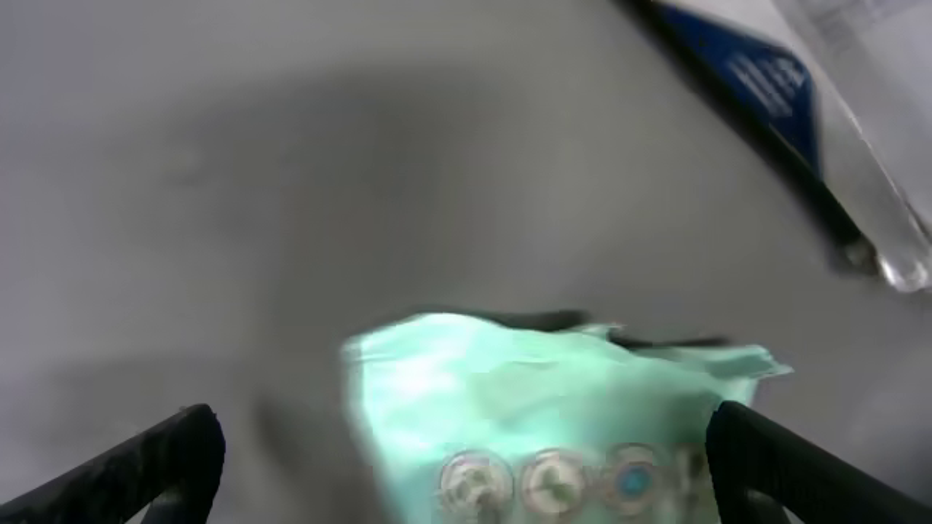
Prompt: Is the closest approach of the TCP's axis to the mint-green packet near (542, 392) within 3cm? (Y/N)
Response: Y

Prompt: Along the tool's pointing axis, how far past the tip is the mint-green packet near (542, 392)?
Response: roughly 0.6cm

